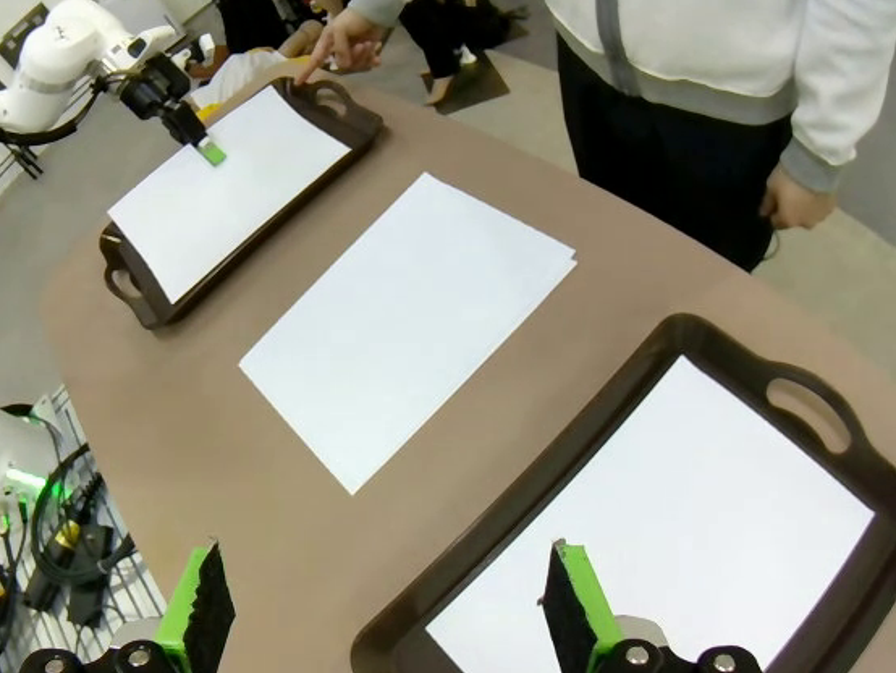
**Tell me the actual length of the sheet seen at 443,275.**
0.302 meters

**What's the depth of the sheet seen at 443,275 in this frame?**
0.566 meters

